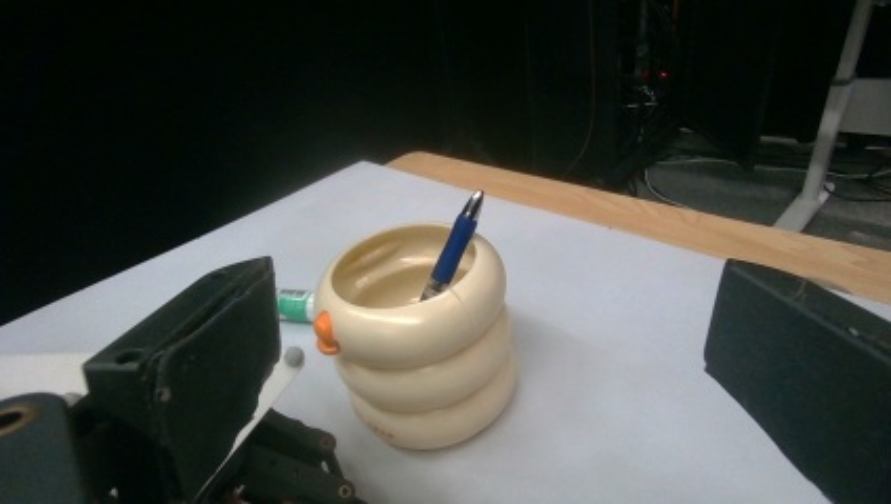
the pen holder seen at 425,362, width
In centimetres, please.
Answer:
~9.6 cm
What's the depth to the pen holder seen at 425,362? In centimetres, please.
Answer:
~21.4 cm
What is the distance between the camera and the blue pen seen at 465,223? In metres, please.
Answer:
~0.237 m
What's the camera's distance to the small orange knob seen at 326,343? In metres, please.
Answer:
~0.221 m
